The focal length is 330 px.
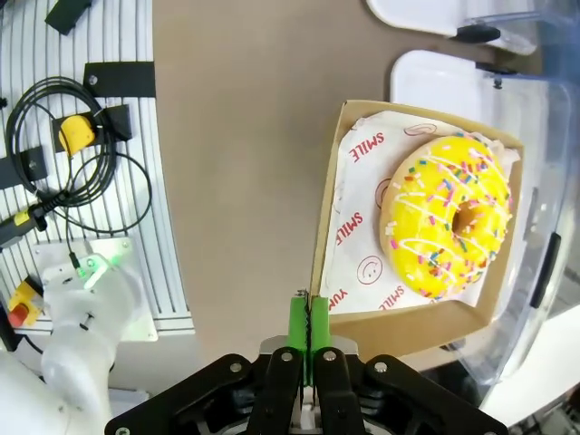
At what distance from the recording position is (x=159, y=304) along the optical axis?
601mm

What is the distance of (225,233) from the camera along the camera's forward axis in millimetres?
420

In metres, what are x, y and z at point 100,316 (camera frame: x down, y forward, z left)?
(0.147, 0.450, 0.312)

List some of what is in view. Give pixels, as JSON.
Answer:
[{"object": "cardboard box", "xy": [412, 314]}]

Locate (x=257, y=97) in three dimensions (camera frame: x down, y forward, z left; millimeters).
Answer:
(-149, 365, 43)

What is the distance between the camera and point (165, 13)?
30.7 centimetres

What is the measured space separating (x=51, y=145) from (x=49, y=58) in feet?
0.516

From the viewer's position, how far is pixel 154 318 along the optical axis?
611 millimetres

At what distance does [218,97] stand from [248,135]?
58 mm

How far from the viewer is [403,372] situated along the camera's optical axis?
3.62 inches

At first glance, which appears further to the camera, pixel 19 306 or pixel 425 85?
pixel 19 306

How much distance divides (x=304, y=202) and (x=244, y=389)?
339 mm

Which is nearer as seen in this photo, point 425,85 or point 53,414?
point 53,414

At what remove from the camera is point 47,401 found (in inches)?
9.88

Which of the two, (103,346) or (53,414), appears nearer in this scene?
(53,414)

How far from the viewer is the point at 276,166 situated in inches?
15.72

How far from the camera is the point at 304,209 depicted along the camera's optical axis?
426mm

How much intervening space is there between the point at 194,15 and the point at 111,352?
487 mm
